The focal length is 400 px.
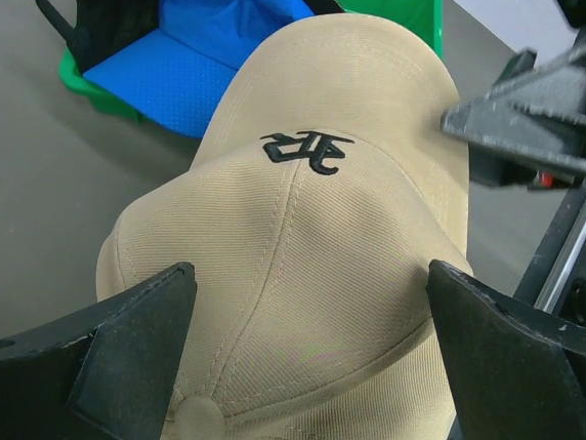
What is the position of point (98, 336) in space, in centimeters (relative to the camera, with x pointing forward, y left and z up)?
(8.6, 4.1, -2.5)

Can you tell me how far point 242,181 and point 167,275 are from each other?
0.177 ft

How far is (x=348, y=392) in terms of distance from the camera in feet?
0.48

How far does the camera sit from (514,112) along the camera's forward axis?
0.651 ft

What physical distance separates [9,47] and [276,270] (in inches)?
16.88

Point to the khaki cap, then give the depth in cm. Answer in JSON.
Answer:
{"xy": [311, 250], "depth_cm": 15.4}

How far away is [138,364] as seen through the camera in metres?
0.10

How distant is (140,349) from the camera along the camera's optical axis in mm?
105

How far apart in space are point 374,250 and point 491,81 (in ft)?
1.67

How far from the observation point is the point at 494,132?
0.653 feet

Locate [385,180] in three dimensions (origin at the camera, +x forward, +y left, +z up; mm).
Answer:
(170, -40, 17)

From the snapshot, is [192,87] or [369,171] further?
[192,87]

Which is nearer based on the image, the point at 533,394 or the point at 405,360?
the point at 533,394

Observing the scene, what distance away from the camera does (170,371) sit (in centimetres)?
12.6

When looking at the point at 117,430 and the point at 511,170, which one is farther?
the point at 511,170

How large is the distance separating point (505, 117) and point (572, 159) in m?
0.04

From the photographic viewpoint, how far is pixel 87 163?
39.5 centimetres

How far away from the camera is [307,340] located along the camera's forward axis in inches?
5.72
